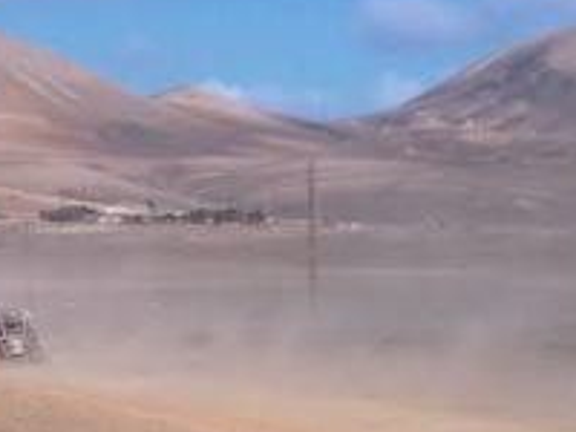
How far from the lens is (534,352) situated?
5673cm

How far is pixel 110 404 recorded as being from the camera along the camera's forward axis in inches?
1512

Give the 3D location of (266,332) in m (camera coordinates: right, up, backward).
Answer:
(-0.68, -3.65, -67.15)

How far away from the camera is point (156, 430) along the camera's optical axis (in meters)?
30.7

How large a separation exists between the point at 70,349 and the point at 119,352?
1.93 meters

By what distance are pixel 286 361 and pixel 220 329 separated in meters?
13.3

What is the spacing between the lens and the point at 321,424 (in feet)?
123

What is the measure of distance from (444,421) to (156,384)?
1135 centimetres

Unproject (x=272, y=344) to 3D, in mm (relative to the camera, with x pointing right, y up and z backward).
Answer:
(-469, -3733, -62471)

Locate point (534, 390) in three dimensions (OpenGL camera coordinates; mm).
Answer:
(5254, -3729, -46240)

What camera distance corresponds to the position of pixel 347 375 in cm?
5106

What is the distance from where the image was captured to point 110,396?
4307cm

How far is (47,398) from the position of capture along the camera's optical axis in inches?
1450

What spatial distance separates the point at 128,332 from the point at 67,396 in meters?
29.6

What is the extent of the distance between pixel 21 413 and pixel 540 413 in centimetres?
1215

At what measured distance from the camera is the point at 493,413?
40.7m

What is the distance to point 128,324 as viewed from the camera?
240 ft

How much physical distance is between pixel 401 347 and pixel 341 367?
666 cm
